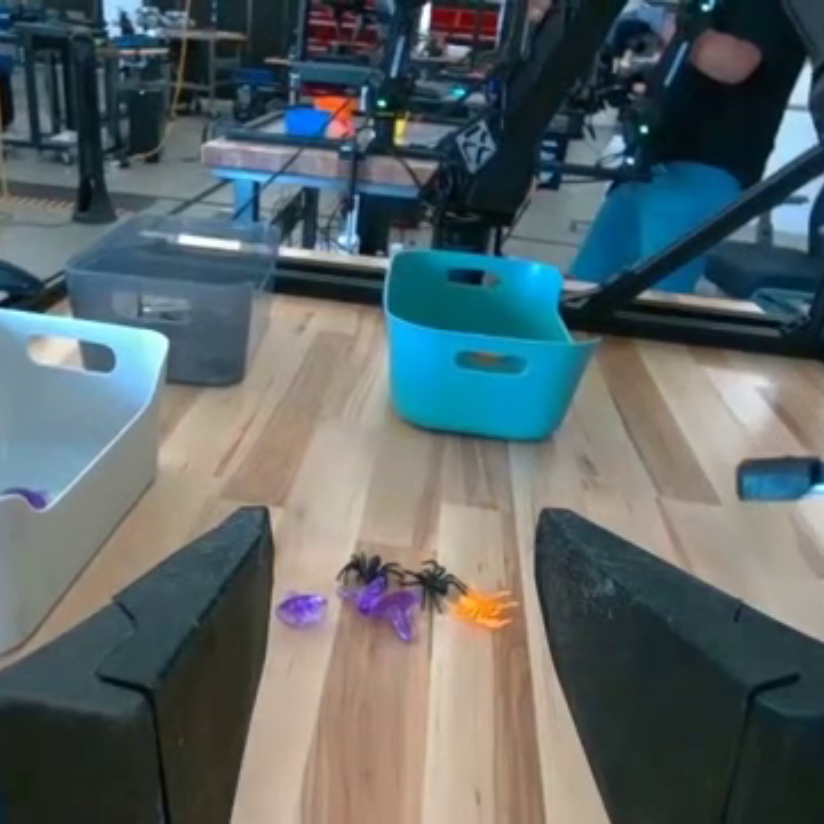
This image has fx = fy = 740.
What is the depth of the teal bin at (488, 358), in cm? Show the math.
True span ≈ 12.9 cm
Edges: (388, 333), (588, 358)
Span in the image = √((588 − 388)² + (358 − 333)²) = 202 px
Distance = focal length × true span ÷ span in the image = 740 × 12.9 ÷ 202 = 47.3 cm
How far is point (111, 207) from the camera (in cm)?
442.1
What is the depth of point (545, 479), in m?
0.47
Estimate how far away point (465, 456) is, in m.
0.49
